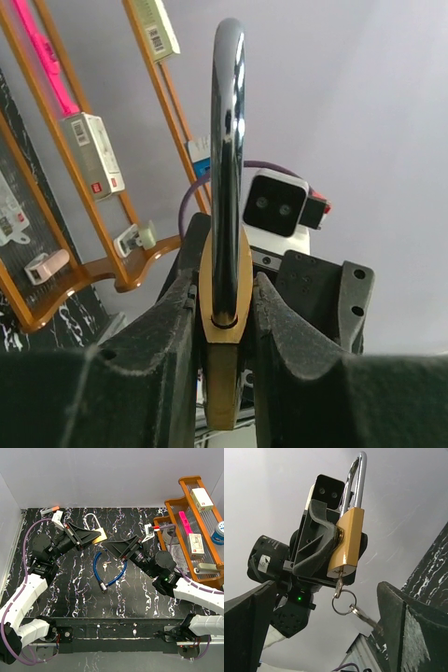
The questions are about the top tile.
<question>For this image, determine the depth of the shackle at pixel (227, 140).</question>
<answer>about 0.092 m</answer>
<question>From this vantage point, how far off is the point at (320, 287)?</question>
<answer>about 0.260 m</answer>
<question>What's the range from the camera to the point at (388, 30)?</question>
<answer>about 0.670 m</answer>
<question>From the camera, how far is the point at (53, 180)?</question>
<answer>about 0.776 m</answer>
<question>distance from camera to the point at (434, 45)?</question>
<answer>about 0.670 m</answer>
